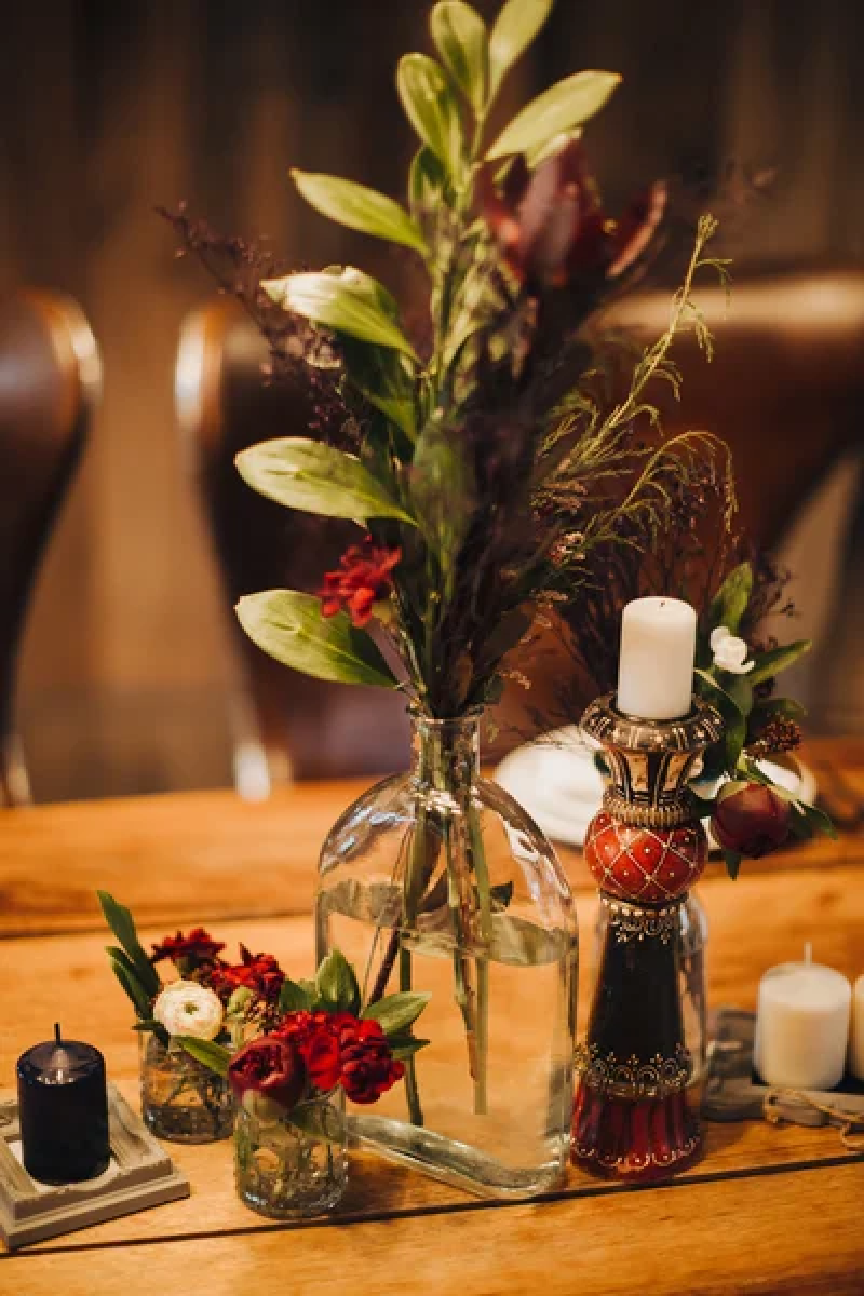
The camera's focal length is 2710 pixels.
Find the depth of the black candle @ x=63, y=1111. Looks like 1362 mm.
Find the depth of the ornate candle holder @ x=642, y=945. Looks like 1430 mm.
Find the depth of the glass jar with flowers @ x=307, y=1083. Looks like 1349 mm.
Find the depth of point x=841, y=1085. Looks like 1524 mm.
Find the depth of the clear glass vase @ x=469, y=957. Looks like 1403 mm.
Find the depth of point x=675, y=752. Looks like 1390 mm.
